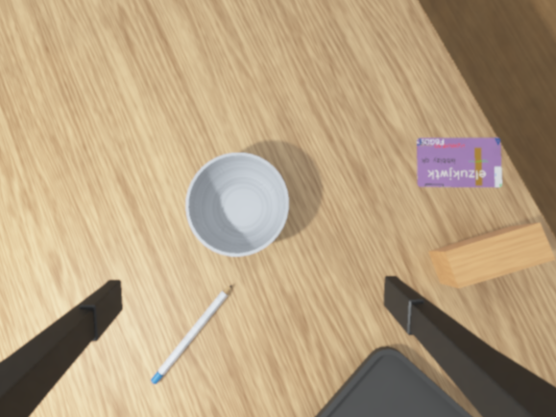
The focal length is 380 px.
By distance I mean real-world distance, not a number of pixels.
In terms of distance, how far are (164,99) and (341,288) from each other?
11.80 inches

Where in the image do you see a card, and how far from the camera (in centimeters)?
(459, 162), 41.7 centimeters

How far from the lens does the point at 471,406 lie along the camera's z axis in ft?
1.283

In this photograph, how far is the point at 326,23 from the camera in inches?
17.62

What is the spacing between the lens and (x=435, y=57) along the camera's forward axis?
432mm

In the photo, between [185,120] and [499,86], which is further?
[499,86]

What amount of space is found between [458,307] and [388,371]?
0.320ft

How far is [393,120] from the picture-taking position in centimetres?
42.9

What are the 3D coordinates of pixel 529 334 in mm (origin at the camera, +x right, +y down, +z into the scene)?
(253, 127, 394)

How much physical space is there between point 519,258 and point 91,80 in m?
0.505

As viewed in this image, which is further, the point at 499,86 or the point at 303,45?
the point at 499,86

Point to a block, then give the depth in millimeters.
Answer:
(492, 255), 356 millimeters

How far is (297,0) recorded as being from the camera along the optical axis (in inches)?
17.86

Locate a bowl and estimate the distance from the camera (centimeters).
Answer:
[237, 204], 43.0 centimeters

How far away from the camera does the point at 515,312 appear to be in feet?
1.302

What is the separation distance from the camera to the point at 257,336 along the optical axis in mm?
416

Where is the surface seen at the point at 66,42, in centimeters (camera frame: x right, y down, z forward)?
(-26.6, -20.8, 47.5)

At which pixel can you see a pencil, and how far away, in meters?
[190,335], 0.415 meters

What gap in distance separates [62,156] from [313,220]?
31.2 cm

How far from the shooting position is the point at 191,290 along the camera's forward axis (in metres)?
0.428

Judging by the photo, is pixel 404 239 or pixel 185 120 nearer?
pixel 404 239
